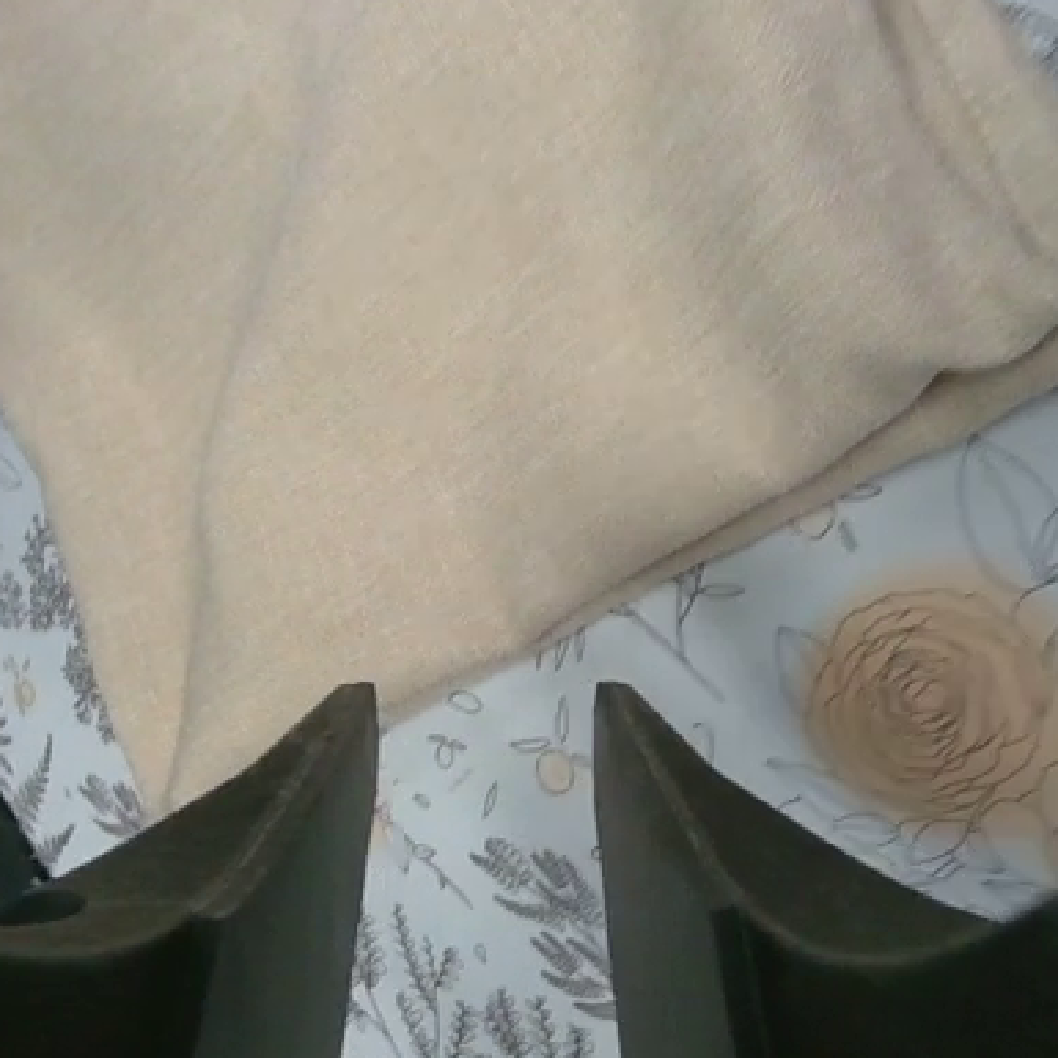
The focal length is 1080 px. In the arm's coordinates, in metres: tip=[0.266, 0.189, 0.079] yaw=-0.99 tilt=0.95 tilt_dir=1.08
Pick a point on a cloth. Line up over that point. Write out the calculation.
Cloth: pixel (487, 254)
Spot straight below the gripper: (685, 647)
Offset right in the image: about -0.037 m
Offset up in the image: about 0.075 m
Image right, in the arm's axes = (cos(yaw), sin(yaw)) = (cos(-0.99), sin(-0.99)) = (0.549, -0.836)
Image up, in the arm's axes = (-sin(yaw), cos(yaw)) = (0.836, 0.549)
Move = offset right * image right + offset up * image up = -0.037 * (0.549, -0.836) + 0.075 * (0.836, 0.549) = (0.042, 0.072) m
New position = tip + move = (0.266, 0.189) + (0.042, 0.072) = (0.308, 0.261) m
Length of the move = sqrt(0.042^2 + 0.072^2) = 0.083 m
Lined up already (within 0.02 m)? 0.083 >= 0.02, so no
